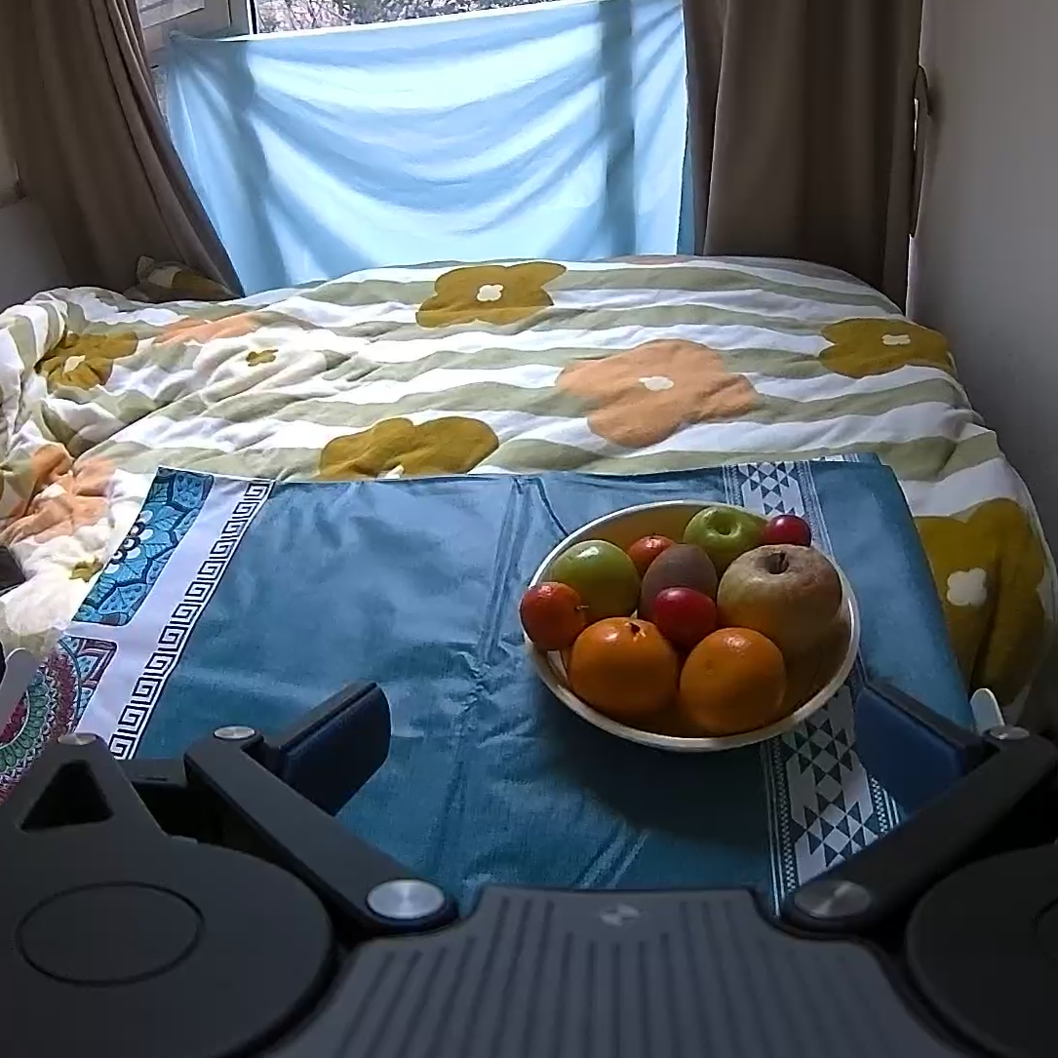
Question: Is the orange at <733, 676>'s width under 0.1 m?
Answer: Yes.

